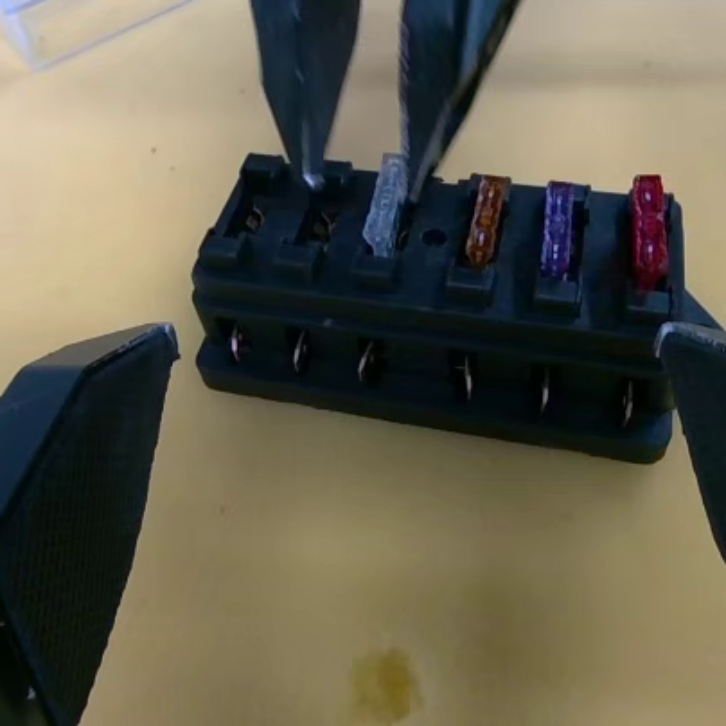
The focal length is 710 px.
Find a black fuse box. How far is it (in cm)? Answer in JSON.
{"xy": [421, 338], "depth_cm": 12.8}
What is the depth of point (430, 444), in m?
0.140
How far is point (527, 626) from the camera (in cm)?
11.5
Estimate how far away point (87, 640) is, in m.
0.072
